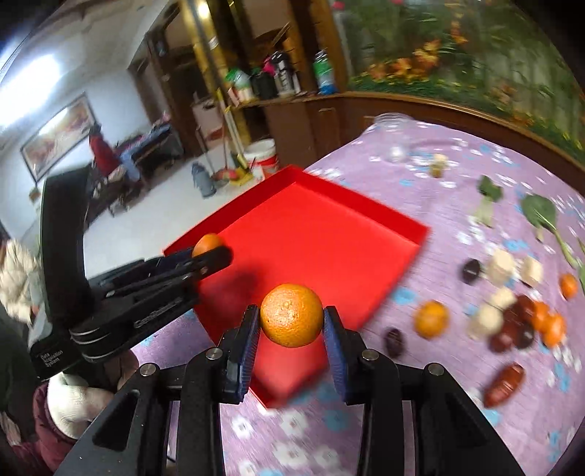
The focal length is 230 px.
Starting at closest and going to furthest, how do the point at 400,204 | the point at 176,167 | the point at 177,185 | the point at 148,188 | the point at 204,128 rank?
the point at 400,204
the point at 177,185
the point at 148,188
the point at 176,167
the point at 204,128

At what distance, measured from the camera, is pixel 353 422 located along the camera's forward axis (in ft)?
0.445

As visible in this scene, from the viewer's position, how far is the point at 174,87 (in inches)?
95.23

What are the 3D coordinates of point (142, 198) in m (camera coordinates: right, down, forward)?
(-2.178, -0.807, 2.752)

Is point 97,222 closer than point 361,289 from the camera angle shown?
No

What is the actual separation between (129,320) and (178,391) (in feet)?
0.163

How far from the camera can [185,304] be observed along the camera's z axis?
11.7 centimetres

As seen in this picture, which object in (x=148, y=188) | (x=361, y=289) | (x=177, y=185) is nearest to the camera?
(x=361, y=289)

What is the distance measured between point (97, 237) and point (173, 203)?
1.597m

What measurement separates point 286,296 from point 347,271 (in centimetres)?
14.0

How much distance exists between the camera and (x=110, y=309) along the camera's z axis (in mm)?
86

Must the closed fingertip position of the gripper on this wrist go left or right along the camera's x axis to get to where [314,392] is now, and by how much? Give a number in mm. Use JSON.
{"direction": "right", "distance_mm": 20}

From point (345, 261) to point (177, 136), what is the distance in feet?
12.818

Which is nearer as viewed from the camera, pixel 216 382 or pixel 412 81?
pixel 216 382

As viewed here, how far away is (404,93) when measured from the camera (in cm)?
91.2

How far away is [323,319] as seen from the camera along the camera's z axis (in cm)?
11.2

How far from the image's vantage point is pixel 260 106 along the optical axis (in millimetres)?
1407

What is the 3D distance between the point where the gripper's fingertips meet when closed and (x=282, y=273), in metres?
0.121

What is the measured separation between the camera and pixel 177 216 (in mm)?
2025

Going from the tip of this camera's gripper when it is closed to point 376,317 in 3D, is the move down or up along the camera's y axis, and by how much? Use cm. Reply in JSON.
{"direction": "down", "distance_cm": 2.5}

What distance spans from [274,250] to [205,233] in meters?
0.104

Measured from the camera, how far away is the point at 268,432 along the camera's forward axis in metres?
0.142

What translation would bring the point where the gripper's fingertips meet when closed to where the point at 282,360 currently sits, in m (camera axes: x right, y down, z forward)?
(-0.007, 0.060, 0.056)

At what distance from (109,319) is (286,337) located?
0.089 meters

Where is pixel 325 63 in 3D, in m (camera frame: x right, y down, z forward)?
(0.227, -1.177, 1.014)

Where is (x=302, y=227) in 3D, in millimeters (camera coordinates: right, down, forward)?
(17, -33, 291)

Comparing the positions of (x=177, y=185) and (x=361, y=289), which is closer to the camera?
(x=361, y=289)
